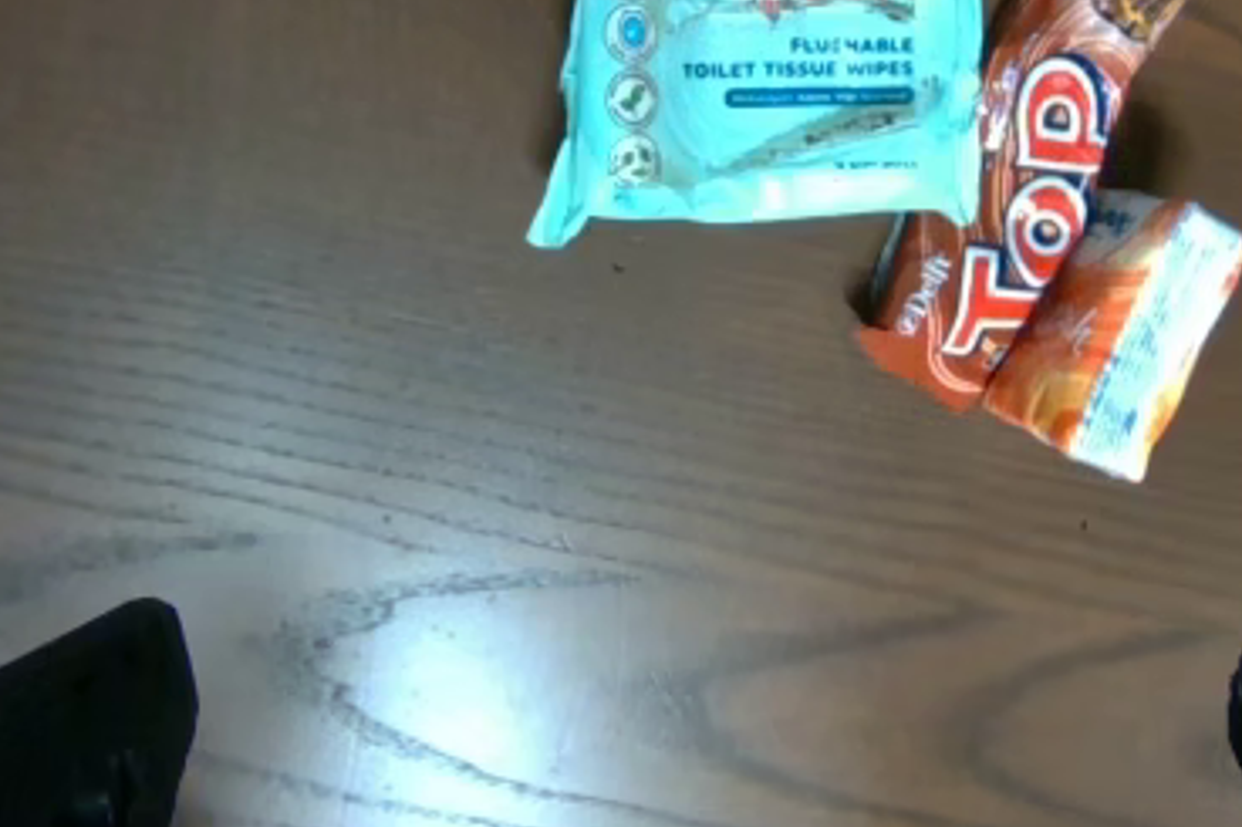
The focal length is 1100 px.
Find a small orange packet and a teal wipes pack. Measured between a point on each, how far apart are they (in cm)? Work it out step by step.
Small orange packet: pixel (1122, 329), depth ≈ 28.7 cm
Teal wipes pack: pixel (757, 72), depth ≈ 27.5 cm
Difference in the image plane ≈ 11.6 cm
Depth difference = 28.7 - 27.5 = 1.2 cm
Straight-line distance = sqrt(difference in the image plane^2 + depth difference^2) = sqrt(11.6^2 + 1.2^2) = 11.7 cm
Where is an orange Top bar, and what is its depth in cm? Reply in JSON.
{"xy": [1071, 109], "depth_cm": 29.7}
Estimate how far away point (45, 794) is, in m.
0.08
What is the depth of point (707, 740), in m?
0.34
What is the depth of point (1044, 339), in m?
0.30
